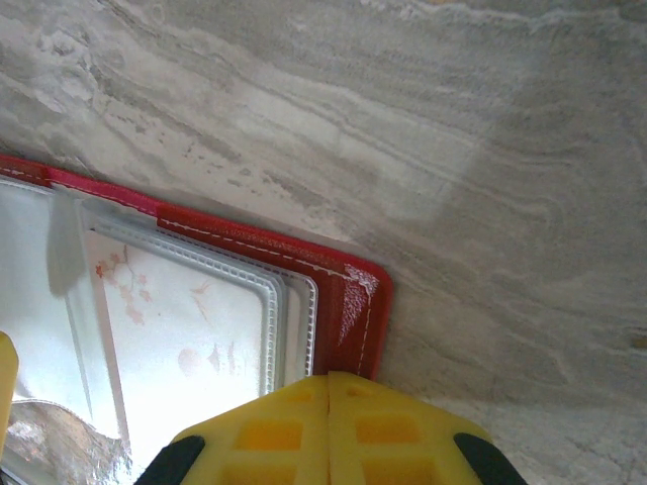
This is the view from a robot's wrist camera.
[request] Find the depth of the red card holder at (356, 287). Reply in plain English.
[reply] Depth: 79 mm.
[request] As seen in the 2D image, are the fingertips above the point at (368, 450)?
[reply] Yes.
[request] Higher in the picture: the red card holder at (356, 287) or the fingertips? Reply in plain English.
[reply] The red card holder at (356, 287) is higher in the picture.
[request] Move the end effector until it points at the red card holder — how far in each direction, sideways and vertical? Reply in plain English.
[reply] I'd say 5 mm right and 30 mm up.
